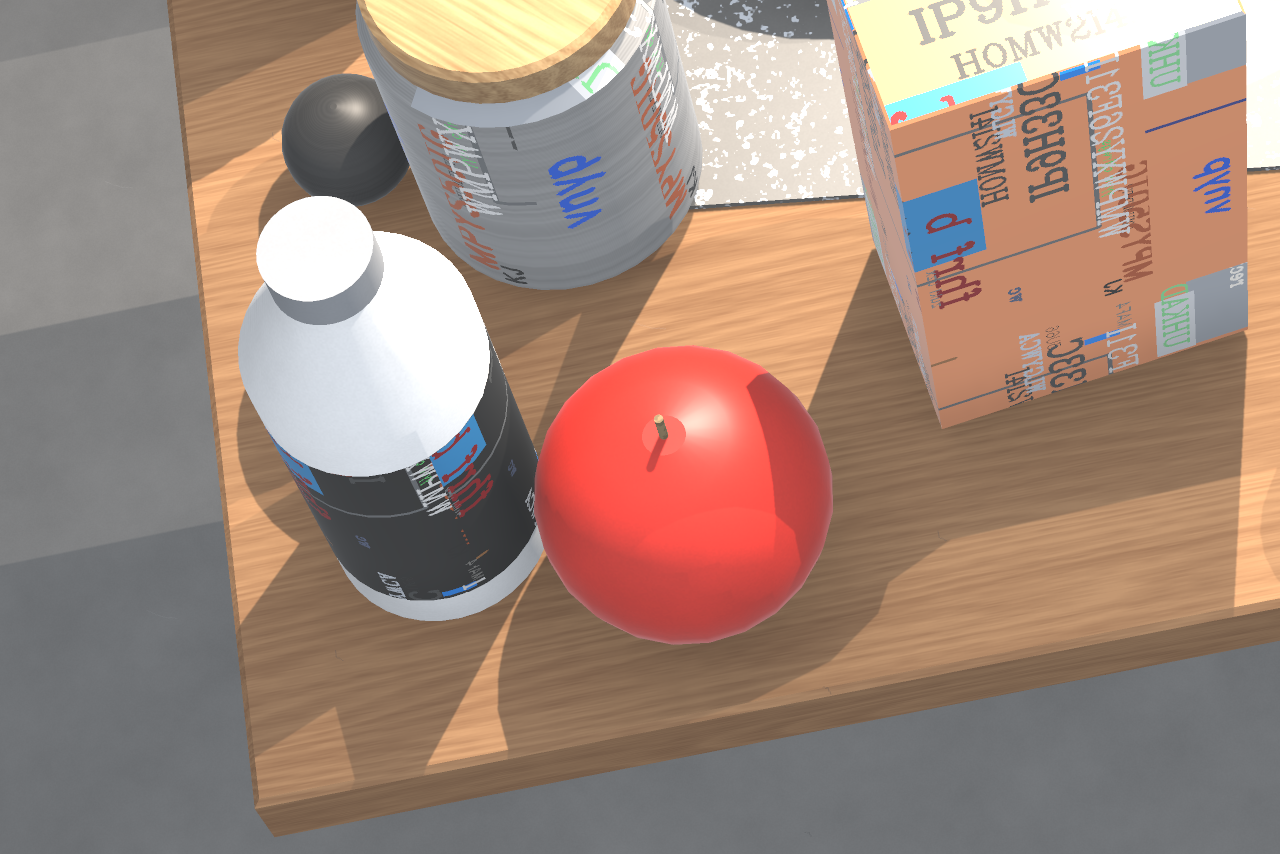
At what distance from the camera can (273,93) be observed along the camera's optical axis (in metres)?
1.157

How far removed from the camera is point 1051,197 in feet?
3.185

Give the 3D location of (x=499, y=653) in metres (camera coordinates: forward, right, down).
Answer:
(1.064, -0.040, 0.064)

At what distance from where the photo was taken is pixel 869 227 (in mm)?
1105

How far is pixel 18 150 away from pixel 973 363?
3.503 ft

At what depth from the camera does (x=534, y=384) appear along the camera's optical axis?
109.9 cm

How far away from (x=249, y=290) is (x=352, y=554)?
0.121 meters

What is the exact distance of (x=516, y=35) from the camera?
39.61 inches

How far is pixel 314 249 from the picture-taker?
3.076ft

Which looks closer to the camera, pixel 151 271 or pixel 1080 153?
pixel 1080 153

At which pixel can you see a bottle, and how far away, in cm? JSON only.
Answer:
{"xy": [390, 412], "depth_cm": 96.4}

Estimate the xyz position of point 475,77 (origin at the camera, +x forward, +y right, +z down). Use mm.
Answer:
(1003, -44, -94)

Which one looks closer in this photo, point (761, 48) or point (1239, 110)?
point (1239, 110)

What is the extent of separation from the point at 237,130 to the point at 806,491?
246mm

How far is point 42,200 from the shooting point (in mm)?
1995

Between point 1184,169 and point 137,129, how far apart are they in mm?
1110

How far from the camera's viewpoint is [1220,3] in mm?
920

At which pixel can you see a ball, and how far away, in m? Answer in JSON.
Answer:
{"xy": [343, 141], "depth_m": 1.102}

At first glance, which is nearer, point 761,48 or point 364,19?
point 364,19
